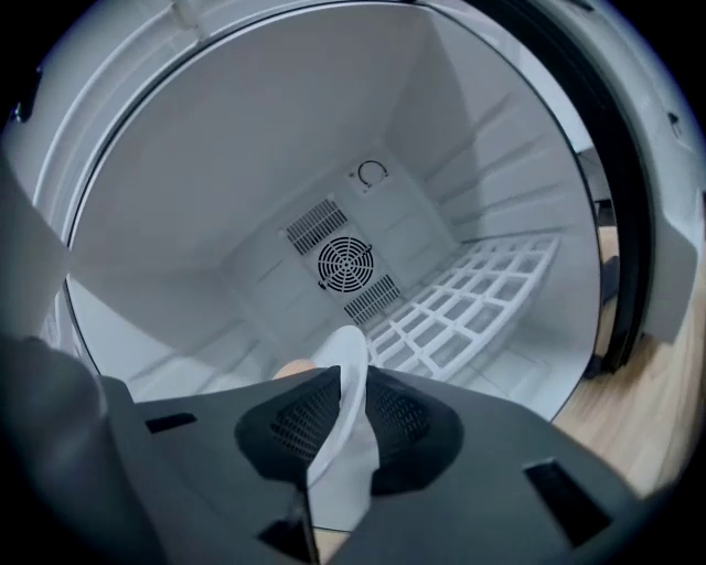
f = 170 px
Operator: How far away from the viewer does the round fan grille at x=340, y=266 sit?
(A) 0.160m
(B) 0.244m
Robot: B
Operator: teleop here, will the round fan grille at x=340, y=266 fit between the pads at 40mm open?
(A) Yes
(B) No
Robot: B
